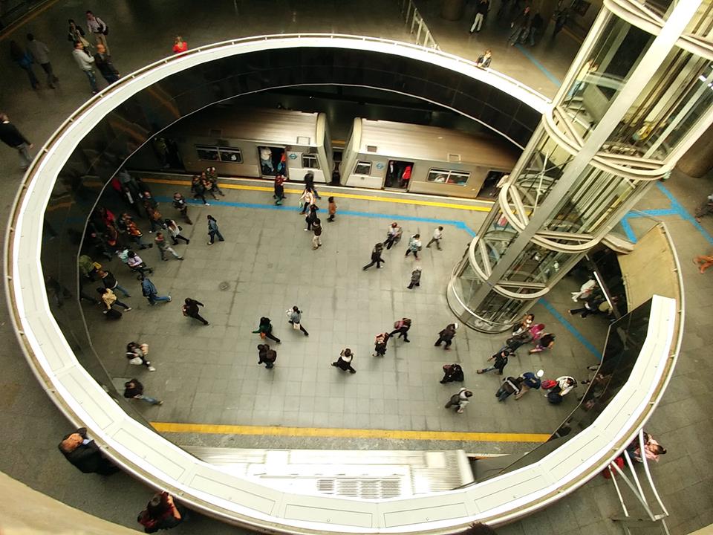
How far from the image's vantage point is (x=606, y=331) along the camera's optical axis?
1359 cm

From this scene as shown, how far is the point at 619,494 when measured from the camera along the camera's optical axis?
6.23 metres

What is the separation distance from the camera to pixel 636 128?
6.95 metres

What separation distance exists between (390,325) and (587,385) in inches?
261

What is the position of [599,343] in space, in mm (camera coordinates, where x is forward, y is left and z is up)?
(13273, -8665, -2712)

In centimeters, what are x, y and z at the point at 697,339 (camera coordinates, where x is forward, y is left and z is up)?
(952, -872, -185)

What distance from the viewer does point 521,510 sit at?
216 inches

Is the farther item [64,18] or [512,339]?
[64,18]

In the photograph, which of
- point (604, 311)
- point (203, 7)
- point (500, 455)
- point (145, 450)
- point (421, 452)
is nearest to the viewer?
point (145, 450)

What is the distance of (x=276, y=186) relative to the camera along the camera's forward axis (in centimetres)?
1513

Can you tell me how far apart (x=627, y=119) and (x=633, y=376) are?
4891 mm

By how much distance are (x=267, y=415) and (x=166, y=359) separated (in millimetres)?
3615

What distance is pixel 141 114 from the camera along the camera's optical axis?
1215 cm

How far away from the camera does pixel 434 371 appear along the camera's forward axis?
473 inches

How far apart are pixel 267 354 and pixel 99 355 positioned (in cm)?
521

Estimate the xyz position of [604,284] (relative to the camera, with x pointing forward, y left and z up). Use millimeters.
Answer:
(11891, -7928, -533)

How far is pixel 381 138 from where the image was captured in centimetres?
1589

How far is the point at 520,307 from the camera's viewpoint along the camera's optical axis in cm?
1200

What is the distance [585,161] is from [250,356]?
401 inches

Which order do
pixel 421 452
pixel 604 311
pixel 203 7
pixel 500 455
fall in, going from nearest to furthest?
pixel 421 452, pixel 500 455, pixel 604 311, pixel 203 7

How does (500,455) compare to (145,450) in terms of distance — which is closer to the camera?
(145,450)

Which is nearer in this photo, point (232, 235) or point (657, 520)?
point (657, 520)

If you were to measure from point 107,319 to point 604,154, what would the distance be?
14.0m
